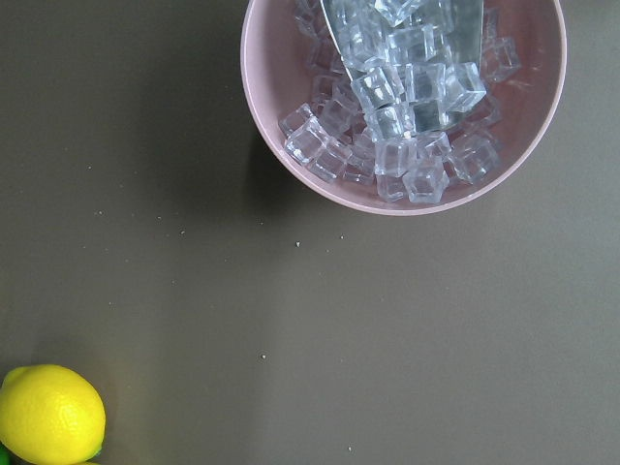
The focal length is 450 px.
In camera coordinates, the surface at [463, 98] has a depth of 277mm.
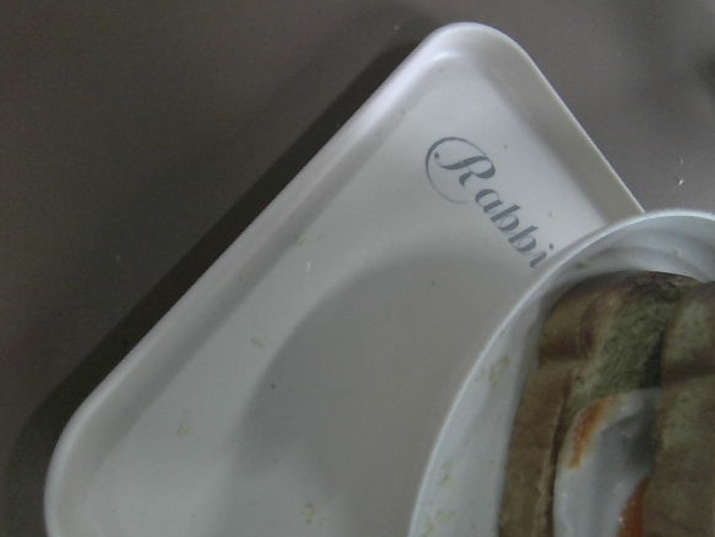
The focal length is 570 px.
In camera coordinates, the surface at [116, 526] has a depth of 166mm.
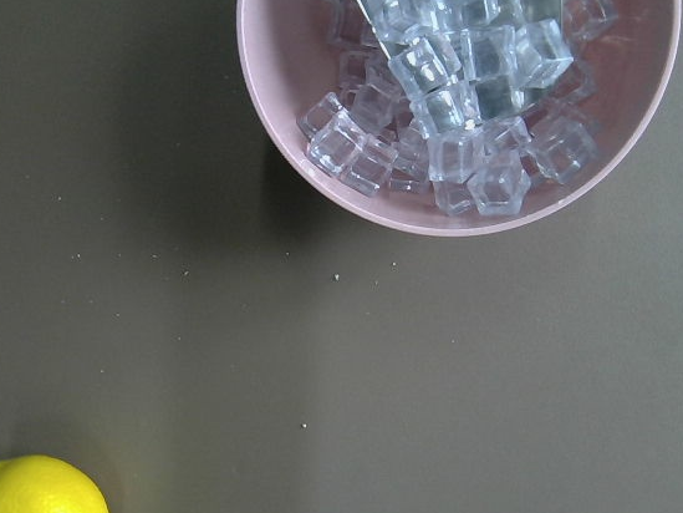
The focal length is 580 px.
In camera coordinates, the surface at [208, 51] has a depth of 369mm.
